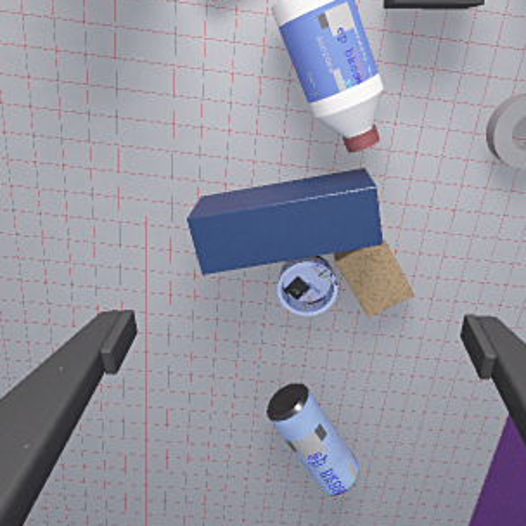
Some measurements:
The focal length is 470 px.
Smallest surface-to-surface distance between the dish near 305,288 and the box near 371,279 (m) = 0.008 m
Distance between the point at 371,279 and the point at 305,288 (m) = 0.070 m
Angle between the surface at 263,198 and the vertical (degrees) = 1 deg
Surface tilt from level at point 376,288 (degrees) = 0 deg
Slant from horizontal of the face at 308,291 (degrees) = 2 deg
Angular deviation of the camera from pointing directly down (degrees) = 25 deg
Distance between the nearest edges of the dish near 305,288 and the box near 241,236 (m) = 0.023 m
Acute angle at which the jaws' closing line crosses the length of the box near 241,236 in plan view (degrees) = 11 deg
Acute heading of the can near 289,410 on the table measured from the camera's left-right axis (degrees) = 60 deg
